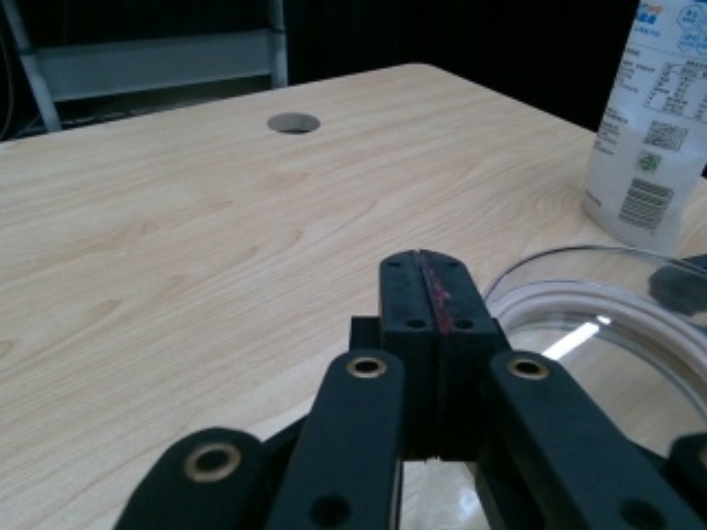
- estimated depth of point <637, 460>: 5.2 cm
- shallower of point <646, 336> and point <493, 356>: point <493, 356>
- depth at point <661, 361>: 13.0 cm
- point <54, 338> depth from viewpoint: 24.3 cm
